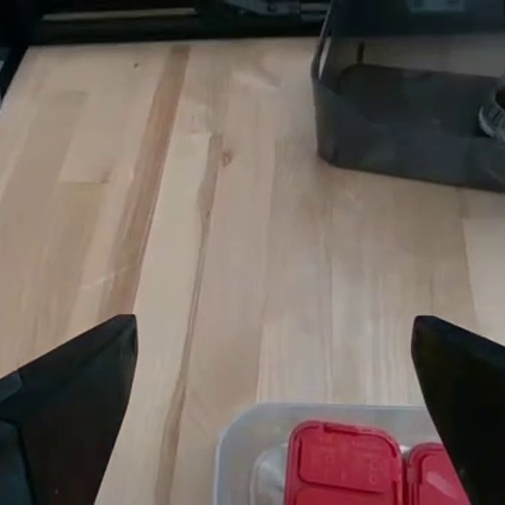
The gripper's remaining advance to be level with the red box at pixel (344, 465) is 2 in.
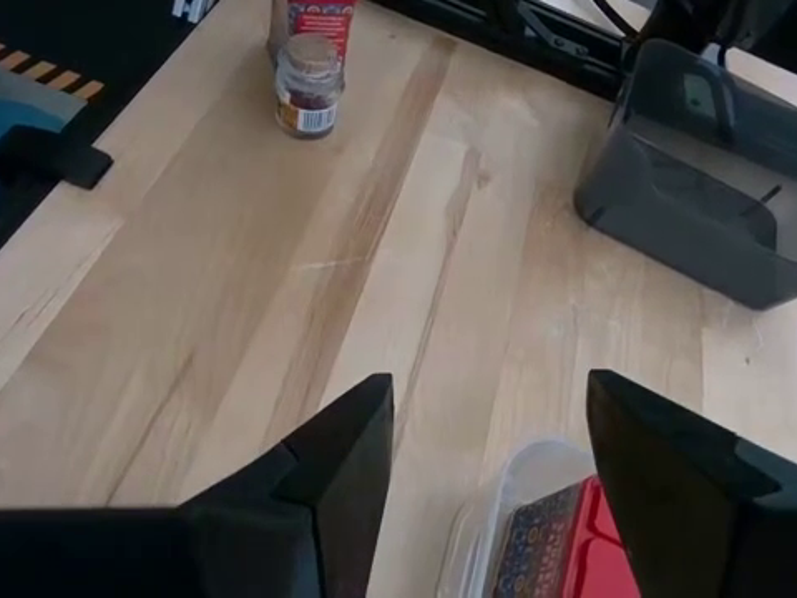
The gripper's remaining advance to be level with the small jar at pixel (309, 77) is 10 in.
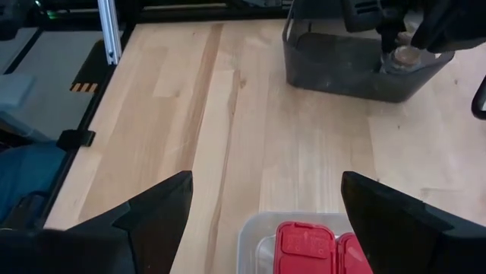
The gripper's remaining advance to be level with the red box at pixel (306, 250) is 2 in.
